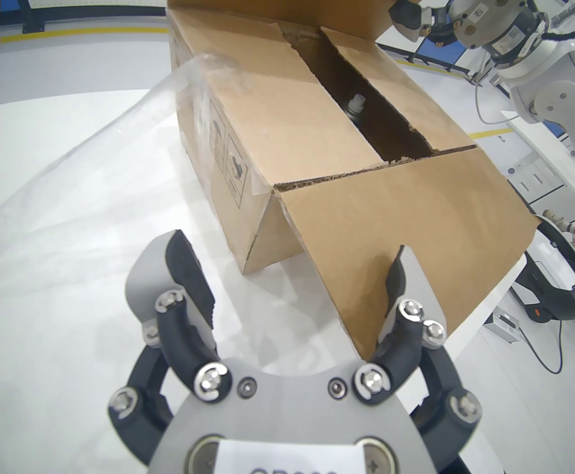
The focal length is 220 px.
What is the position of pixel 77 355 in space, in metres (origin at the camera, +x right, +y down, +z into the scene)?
(-0.197, 0.108, 0.179)

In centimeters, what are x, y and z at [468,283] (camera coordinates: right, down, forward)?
(12.2, 3.2, 14.4)

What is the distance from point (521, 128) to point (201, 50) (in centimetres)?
169.9

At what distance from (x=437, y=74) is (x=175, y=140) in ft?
15.969

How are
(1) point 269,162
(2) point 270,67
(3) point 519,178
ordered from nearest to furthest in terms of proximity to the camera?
(1) point 269,162 → (2) point 270,67 → (3) point 519,178

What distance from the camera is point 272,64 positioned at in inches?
7.29

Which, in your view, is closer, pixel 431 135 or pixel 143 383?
pixel 143 383

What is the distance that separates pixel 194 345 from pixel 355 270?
0.086 m

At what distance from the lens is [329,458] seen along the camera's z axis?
0.044 m

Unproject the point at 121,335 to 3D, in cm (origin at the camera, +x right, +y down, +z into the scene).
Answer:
(-16.6, 9.5, 19.7)

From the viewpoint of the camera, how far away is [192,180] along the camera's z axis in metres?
0.297

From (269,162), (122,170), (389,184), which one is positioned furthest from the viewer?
(122,170)

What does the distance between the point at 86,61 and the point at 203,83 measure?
1.851 meters

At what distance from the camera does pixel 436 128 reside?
0.759 ft

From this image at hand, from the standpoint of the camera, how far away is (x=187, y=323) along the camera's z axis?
76mm

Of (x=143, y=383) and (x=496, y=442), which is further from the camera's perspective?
(x=496, y=442)

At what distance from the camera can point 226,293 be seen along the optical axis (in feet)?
0.805

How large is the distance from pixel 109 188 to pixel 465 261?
0.378m

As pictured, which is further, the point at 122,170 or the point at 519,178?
the point at 519,178

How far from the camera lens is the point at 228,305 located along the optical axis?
24.0 cm

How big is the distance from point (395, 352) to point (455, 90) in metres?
4.948

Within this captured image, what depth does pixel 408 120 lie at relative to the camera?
221 mm

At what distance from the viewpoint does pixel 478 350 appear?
1.057 m
